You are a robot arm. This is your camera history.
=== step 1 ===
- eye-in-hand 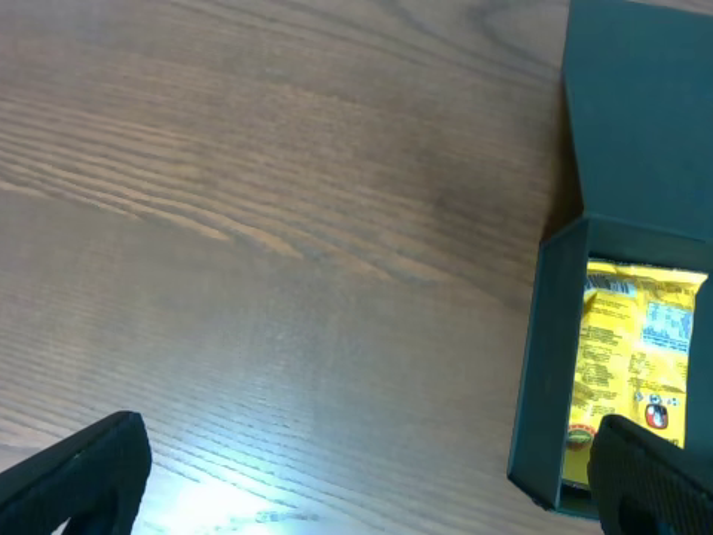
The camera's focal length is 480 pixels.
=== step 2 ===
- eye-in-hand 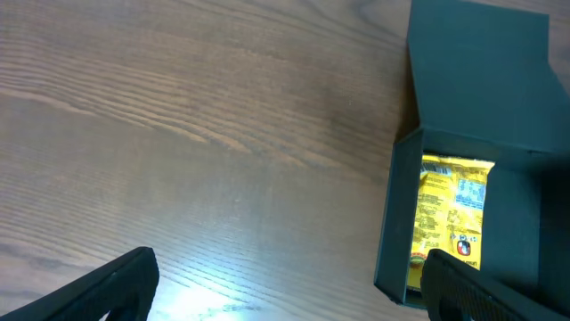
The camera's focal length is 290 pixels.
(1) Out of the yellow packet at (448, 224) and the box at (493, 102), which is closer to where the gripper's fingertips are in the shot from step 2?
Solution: yellow packet
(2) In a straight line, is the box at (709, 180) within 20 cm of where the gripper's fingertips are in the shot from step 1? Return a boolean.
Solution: false
